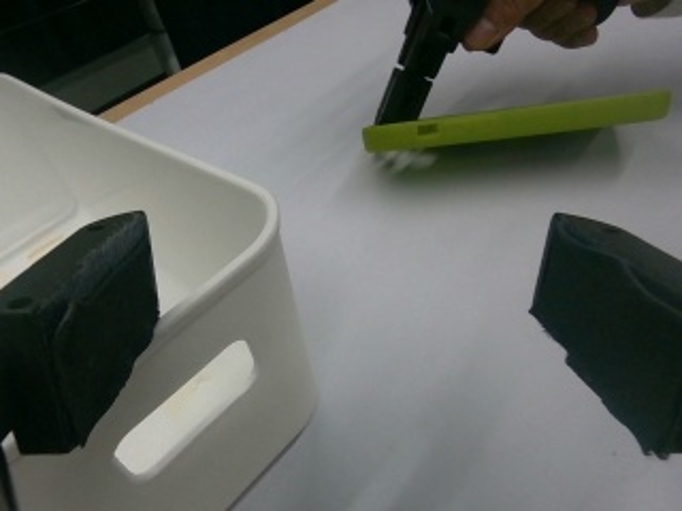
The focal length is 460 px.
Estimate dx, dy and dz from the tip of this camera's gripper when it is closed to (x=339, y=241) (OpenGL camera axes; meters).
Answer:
(-0.004, 0.010, -0.141)

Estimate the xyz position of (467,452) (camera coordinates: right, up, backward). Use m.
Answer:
(0.044, -0.068, -0.162)

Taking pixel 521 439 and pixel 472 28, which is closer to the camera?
pixel 521 439

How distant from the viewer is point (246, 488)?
0.16 metres

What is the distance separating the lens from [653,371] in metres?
0.07

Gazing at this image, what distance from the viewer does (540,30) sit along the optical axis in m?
0.28

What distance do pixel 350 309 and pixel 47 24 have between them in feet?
6.49

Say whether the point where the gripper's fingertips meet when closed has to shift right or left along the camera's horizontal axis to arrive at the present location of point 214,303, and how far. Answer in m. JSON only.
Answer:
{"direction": "left", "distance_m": 0.033}

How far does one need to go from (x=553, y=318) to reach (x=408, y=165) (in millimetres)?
217

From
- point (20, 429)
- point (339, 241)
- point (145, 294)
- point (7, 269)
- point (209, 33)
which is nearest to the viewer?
point (20, 429)

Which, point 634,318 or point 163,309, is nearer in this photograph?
point 634,318

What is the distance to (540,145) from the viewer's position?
0.29 meters

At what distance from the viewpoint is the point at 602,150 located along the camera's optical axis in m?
0.28

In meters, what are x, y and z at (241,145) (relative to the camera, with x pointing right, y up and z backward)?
(-0.077, 0.085, -0.353)

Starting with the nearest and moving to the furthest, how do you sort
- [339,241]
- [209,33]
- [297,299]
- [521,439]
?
1. [521,439]
2. [297,299]
3. [339,241]
4. [209,33]

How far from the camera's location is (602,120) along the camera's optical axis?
243 mm

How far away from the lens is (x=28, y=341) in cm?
6.0

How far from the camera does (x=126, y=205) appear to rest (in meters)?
0.23

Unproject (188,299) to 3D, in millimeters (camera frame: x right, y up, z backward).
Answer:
(-34, -10, -101)

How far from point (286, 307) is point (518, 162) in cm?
20.5

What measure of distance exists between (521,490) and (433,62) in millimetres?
225

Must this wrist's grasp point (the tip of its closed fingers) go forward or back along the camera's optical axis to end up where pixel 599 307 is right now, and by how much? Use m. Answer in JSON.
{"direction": "back", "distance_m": 0.030}

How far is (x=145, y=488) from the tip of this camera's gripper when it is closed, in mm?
81

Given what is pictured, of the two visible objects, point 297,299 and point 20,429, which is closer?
point 20,429

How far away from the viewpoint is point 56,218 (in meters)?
0.30

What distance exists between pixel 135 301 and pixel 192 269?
126mm
